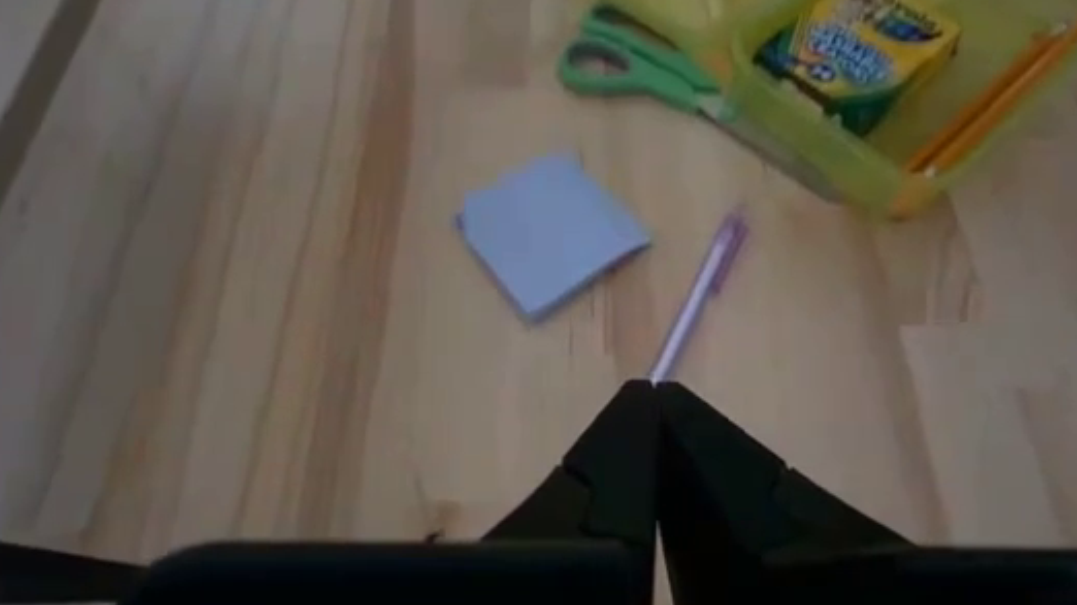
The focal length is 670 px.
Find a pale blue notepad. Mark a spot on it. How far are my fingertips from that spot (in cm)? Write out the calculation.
Where the fingertips would meet: at (663, 422), depth: about 11.0 cm
Pale blue notepad: at (547, 228), depth: about 33.9 cm
Forward = object depth - fingertip depth = 33.9 - 11.0 = 22.9 cm
Right of the fingertips: about -3.7 cm
Down from the fingertips: about -5.8 cm
Straight-line distance = sqrt(forward^2 + right^2 + down^2) = sqrt(22.9^2 + (-3.7)^2 + (-5.8)^2) = 23.9 cm
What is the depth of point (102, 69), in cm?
40.5
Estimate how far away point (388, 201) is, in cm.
35.7
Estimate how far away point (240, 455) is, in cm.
29.2
